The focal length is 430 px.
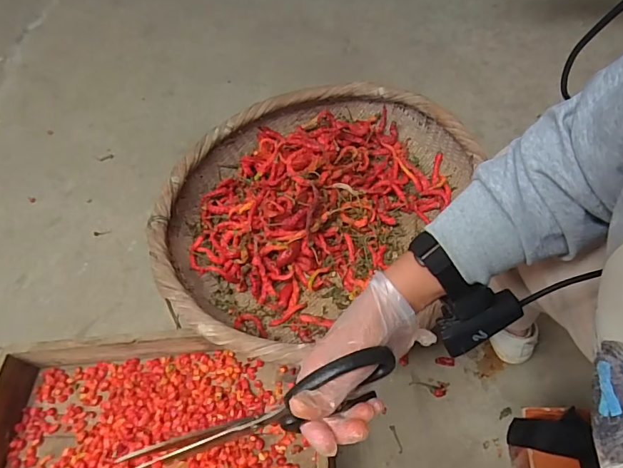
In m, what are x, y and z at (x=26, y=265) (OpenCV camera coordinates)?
(-0.564, 0.060, 0.952)

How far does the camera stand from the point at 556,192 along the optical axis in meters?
0.310

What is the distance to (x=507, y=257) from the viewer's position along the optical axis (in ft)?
1.101

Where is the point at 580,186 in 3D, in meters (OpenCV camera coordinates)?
(0.200, -0.035, 0.298)

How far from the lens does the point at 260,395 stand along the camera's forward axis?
0.705 m

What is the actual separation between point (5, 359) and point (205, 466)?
35.0 cm

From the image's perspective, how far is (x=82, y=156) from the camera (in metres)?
1.086

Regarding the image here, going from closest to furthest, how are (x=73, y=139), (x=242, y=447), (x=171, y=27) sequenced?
(x=242, y=447), (x=73, y=139), (x=171, y=27)

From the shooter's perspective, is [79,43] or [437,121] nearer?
[437,121]

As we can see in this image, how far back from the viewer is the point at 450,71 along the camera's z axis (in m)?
1.085

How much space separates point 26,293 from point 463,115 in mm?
1000

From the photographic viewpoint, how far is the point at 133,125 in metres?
1.129

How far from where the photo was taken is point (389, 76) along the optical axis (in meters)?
1.081

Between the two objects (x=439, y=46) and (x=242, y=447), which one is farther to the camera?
(x=439, y=46)

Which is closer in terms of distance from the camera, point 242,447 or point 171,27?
point 242,447

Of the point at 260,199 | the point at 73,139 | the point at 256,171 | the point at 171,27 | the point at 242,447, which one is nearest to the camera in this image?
the point at 242,447

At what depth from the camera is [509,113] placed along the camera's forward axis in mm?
989

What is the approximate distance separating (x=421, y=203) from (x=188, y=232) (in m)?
0.401

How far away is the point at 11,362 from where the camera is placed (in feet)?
2.406

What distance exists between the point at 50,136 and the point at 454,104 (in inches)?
39.33

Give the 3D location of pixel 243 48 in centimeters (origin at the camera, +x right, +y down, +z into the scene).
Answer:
(-18.3, -51.8, 121.3)

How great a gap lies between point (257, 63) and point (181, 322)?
2.744 feet

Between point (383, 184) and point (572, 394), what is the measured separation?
0.456 metres
